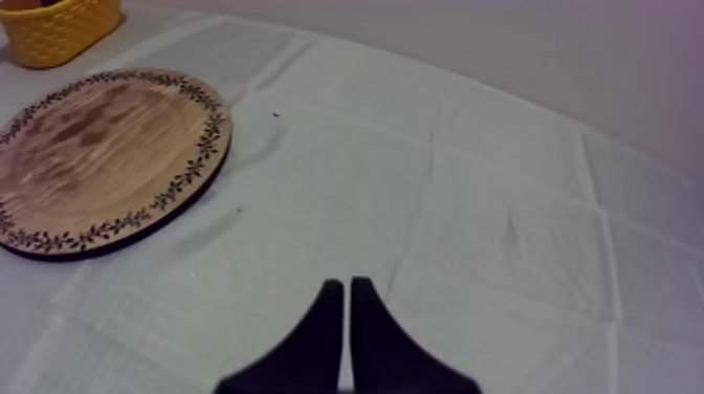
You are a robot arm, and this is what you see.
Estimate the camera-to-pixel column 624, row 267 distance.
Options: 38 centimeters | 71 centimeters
38 centimeters
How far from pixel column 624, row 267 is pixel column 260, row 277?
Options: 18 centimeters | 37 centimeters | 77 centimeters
37 centimeters
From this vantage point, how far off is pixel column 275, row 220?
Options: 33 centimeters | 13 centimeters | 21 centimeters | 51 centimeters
33 centimeters
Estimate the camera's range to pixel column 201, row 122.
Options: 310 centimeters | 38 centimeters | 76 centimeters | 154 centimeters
38 centimeters
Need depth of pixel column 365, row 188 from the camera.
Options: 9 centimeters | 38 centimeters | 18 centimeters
38 centimeters
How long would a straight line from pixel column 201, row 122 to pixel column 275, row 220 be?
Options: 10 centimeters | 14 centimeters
14 centimeters
